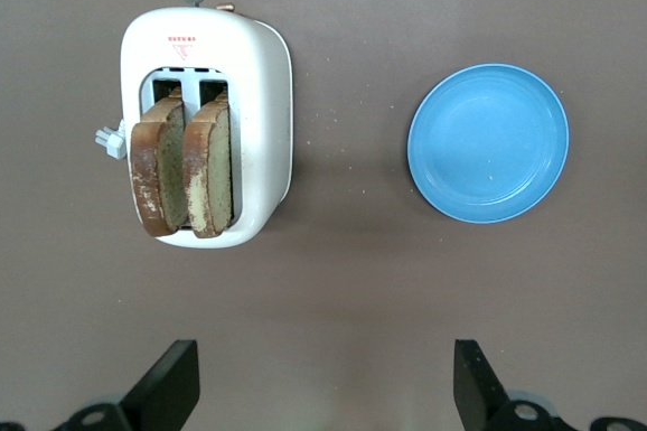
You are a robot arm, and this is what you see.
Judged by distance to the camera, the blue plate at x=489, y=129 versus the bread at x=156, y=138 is farther.
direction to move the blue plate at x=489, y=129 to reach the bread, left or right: left
